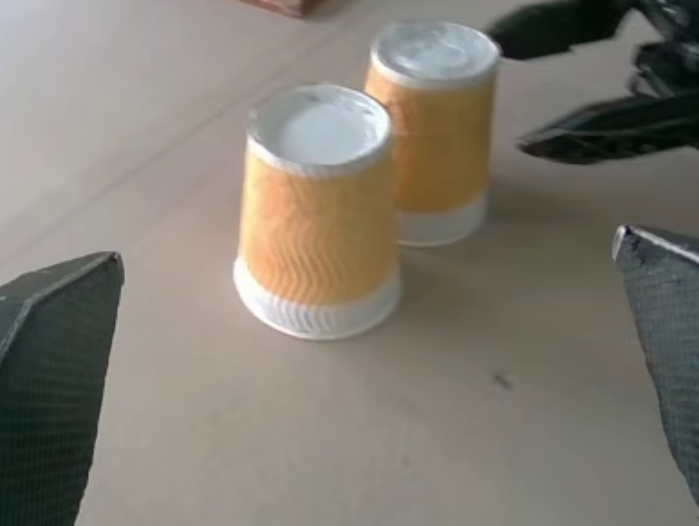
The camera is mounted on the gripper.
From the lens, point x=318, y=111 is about 27.6 centimeters away.
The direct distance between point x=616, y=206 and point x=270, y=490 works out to 21.8 centimeters.
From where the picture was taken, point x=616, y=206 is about 35.7 centimeters away.
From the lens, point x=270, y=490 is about 25.3 centimeters away.
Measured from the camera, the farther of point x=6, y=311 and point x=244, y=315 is point x=244, y=315.
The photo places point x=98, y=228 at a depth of 34.3 centimeters.
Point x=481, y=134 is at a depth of 32.4 centimeters.
